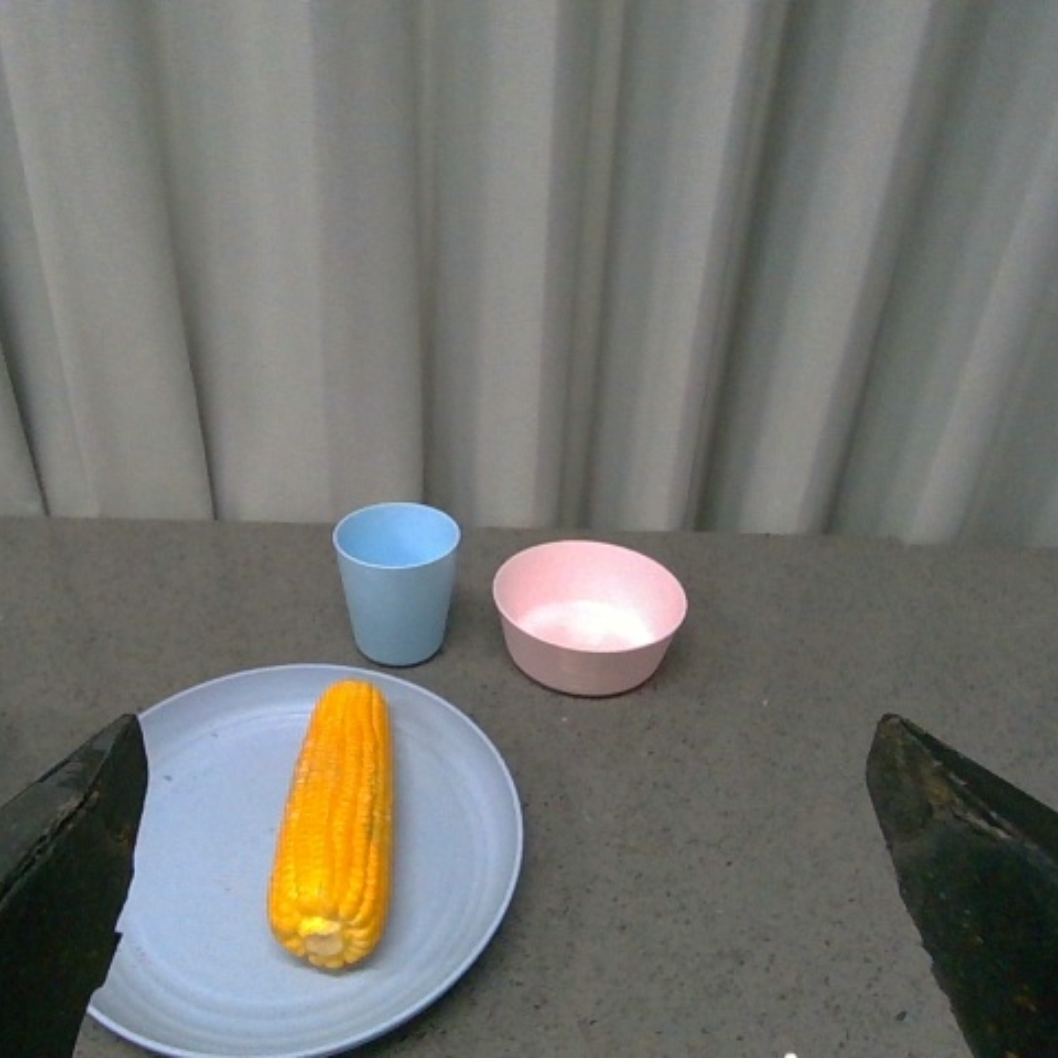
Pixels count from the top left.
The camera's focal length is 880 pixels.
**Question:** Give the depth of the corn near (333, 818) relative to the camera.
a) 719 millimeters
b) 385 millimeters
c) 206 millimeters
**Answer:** b) 385 millimeters

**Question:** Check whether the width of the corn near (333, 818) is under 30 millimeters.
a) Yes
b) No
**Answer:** b) No

